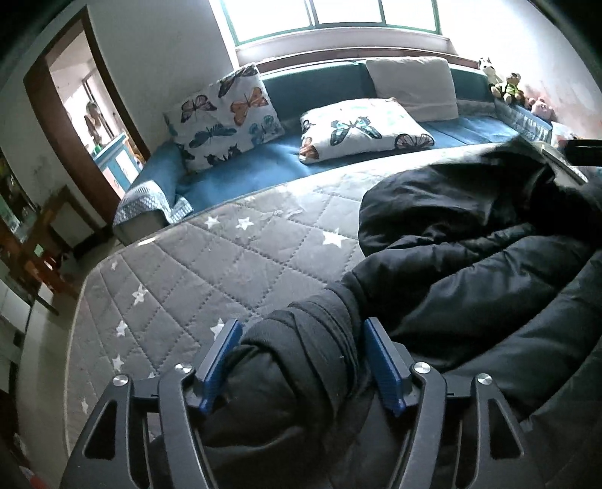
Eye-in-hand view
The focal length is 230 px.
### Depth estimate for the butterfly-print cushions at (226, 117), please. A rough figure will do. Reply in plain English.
Depth: 1024 mm.

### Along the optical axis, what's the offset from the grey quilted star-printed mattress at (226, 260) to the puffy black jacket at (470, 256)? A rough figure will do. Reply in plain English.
Estimated -85 mm.

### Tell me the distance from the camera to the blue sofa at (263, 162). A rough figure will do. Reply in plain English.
It's 990 mm away.

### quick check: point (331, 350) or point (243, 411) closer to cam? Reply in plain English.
That would be point (243, 411).

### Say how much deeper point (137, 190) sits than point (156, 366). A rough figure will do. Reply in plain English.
I'd say 600 mm.

